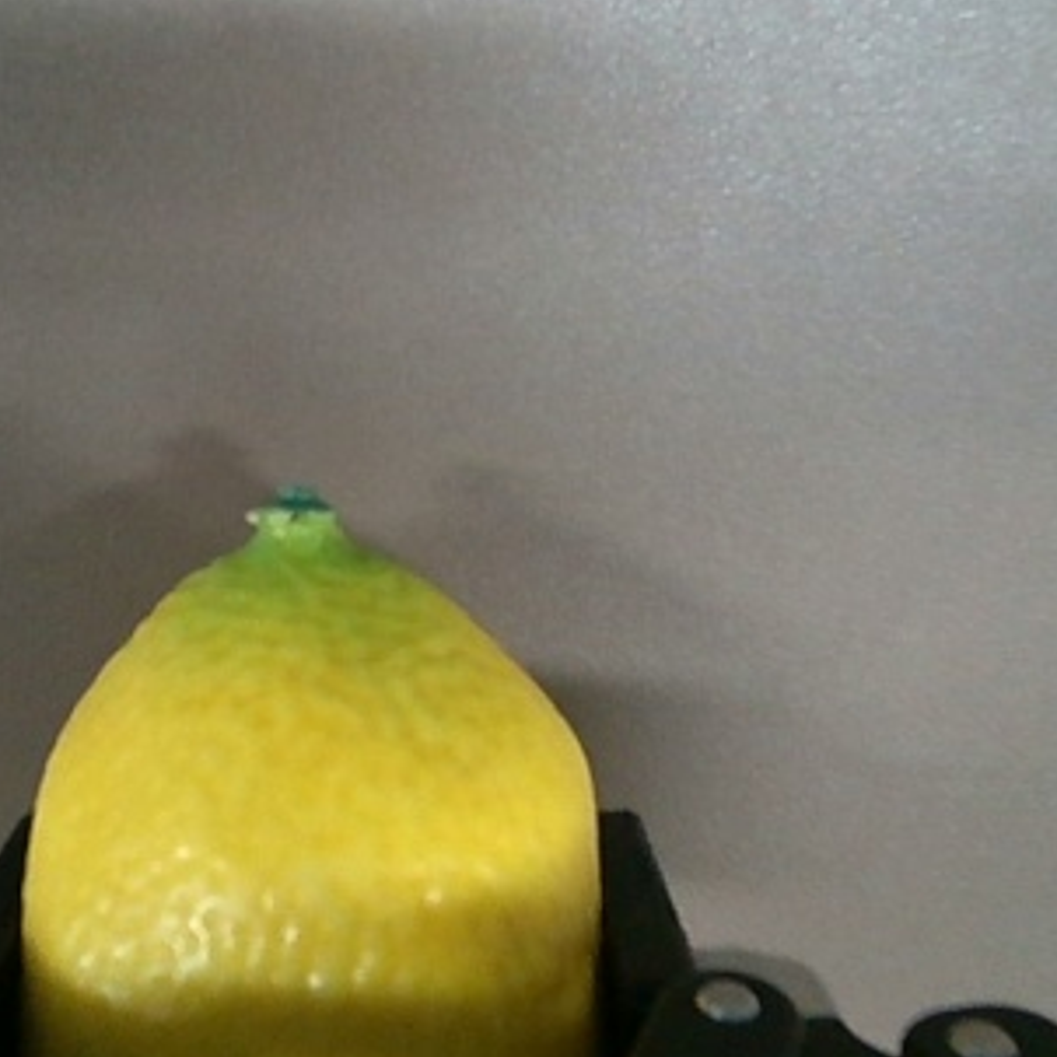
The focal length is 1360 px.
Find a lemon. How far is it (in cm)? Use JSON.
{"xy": [316, 855], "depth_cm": 11.5}
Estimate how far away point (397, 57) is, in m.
0.152
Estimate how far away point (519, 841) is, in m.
0.122
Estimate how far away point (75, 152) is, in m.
0.155
